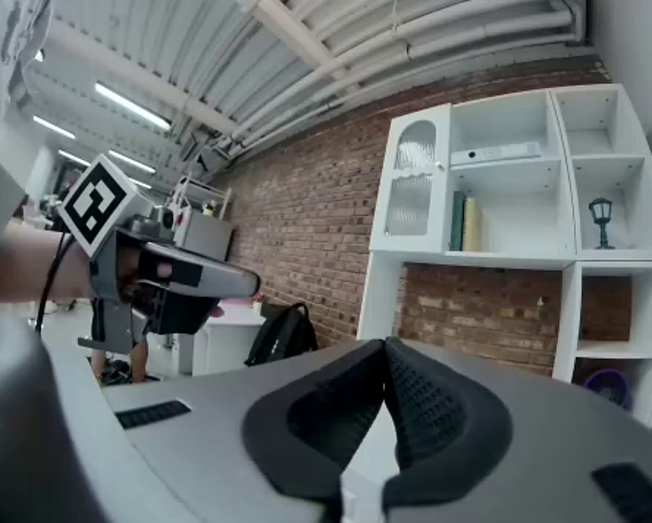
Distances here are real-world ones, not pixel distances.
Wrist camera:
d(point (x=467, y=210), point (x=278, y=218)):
69.9 inches
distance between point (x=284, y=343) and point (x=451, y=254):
38.2 inches
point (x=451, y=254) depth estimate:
26.2 inches
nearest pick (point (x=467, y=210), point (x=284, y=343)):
Point (x=467, y=210)
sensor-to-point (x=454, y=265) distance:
37.2 inches
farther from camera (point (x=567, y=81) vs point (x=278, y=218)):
Point (x=278, y=218)
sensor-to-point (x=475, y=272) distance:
34.2 inches
